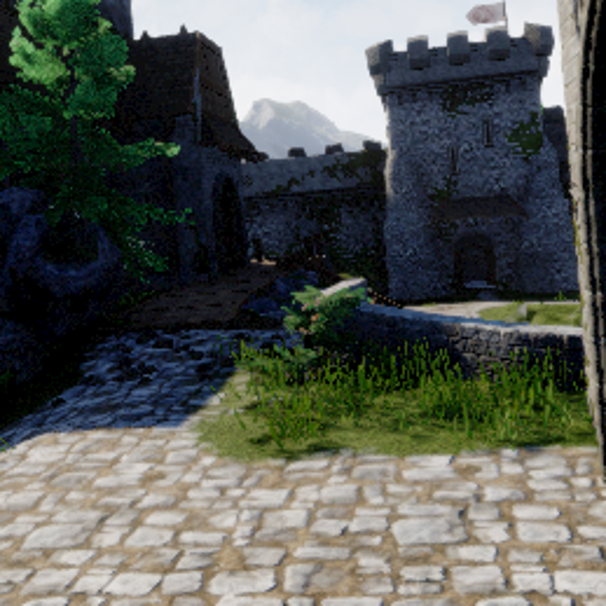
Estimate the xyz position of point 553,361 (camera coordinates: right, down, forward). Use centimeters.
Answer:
(289, 63, 882)

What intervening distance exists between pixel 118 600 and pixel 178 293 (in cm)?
1805

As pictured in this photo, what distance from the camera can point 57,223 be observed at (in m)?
16.1

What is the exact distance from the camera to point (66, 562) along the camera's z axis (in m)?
5.43

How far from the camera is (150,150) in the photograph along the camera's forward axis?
1681cm

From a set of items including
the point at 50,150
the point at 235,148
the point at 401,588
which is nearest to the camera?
the point at 401,588

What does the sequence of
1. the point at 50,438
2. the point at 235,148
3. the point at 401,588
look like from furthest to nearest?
the point at 235,148
the point at 50,438
the point at 401,588

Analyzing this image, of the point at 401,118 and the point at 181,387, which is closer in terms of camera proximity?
the point at 181,387

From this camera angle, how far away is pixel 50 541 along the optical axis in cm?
580

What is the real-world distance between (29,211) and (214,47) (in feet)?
52.1

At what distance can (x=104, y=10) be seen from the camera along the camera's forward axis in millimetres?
27081

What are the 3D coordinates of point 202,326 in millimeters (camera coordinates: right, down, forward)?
(-2140, 418, 15946)

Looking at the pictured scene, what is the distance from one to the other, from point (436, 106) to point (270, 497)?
1805 inches

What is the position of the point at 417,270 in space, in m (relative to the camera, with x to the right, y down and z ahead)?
(7.51, -2.38, 49.43)

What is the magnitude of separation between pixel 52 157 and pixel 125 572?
1230 centimetres

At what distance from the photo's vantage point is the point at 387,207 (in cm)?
5041

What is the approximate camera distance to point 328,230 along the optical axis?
54.2 metres

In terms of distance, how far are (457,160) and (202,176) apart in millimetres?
27298

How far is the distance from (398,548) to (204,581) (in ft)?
4.24

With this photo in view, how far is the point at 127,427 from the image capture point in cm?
870

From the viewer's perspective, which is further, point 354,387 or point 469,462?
point 354,387

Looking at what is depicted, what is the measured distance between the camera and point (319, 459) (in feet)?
23.4

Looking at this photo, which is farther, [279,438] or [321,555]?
[279,438]
